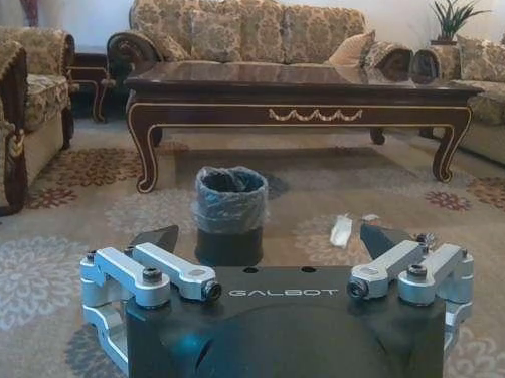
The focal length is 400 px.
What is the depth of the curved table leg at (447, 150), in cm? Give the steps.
True size ≈ 38.0 cm
Edges: (438, 179), (461, 110)
Apparent size = √((461 − 438)² + (179 − 110)²) = 73 px
Distance = focal length × true size ÷ apparent size = 400 × 38.0 ÷ 73 = 208.2 cm
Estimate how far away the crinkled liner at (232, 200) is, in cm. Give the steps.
True size ≈ 21.7 cm
Edges: (196, 200), (267, 200)
Apparent size = 267 − 196 = 71 px
Distance = focal length × true size ÷ apparent size = 400 × 21.7 ÷ 71 = 122.3 cm
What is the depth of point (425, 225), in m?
1.610
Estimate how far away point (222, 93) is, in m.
1.735
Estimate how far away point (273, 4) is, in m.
3.495
